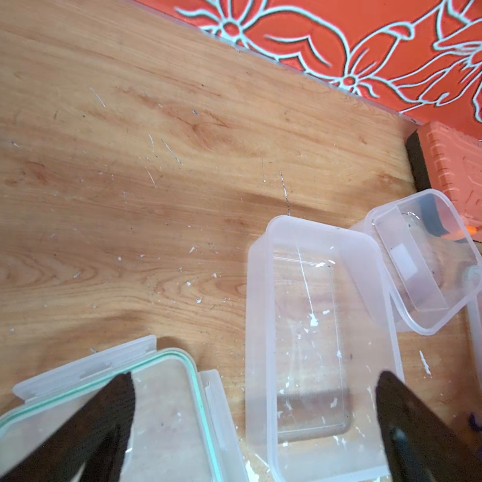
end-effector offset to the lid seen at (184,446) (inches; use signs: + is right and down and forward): -2.1, 5.8, 2.2
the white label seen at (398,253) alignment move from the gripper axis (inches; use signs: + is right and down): 8.5, 4.5
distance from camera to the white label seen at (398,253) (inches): 15.6
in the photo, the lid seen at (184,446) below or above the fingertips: below
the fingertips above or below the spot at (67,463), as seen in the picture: above
